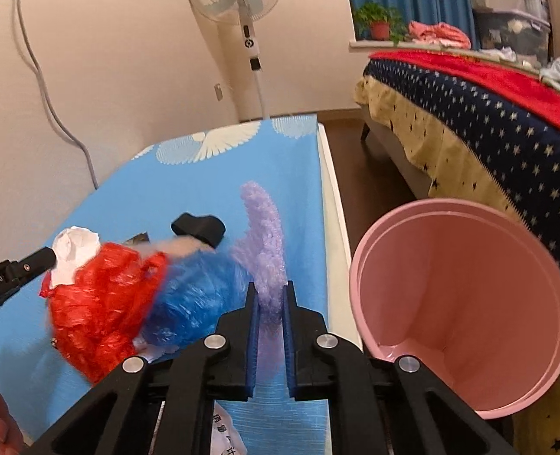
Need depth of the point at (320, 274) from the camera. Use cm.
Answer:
The depth is 21.1 cm.
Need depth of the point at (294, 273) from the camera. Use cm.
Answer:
The depth is 22.3 cm.
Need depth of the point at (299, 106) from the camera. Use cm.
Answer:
The depth is 150.1 cm.
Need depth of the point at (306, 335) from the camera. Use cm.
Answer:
The depth is 8.0 cm.
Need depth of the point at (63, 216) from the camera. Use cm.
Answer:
The depth is 38.0 cm.
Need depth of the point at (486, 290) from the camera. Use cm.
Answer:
The depth is 27.3 cm.
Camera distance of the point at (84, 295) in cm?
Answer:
The depth is 13.3 cm.
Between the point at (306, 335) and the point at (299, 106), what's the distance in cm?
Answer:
Around 161.9 cm.
